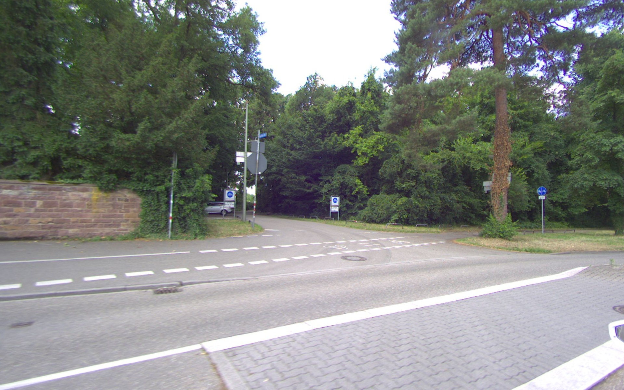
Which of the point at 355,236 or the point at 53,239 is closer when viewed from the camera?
the point at 53,239

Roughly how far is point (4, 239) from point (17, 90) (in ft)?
14.5

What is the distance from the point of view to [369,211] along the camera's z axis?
25.4 m

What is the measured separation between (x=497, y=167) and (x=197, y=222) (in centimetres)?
1449

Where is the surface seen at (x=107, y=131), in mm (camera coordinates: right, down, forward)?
(-6563, -1999, 10167)

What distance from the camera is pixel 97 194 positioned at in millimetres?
10277

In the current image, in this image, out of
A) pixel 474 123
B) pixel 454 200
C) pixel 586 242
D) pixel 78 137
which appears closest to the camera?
pixel 78 137

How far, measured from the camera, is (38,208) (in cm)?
946

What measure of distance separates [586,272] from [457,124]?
7.33 metres

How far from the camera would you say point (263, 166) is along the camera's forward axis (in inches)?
556

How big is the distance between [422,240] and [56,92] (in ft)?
47.0

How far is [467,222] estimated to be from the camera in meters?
29.1

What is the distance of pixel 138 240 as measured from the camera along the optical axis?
10012 millimetres

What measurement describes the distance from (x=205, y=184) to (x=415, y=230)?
1362 cm

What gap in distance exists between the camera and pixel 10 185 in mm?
9098

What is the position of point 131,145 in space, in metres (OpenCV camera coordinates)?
(-5.75, -1.58, 10.08)

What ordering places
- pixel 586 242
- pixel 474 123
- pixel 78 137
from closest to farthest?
pixel 78 137 → pixel 474 123 → pixel 586 242

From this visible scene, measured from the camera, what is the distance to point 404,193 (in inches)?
1031

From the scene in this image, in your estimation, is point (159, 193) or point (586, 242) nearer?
point (159, 193)

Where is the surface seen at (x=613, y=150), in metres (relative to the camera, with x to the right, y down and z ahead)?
(18.47, -2.77, 19.75)

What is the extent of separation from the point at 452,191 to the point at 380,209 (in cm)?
736

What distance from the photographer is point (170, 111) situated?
1156 cm

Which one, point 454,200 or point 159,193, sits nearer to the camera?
point 159,193
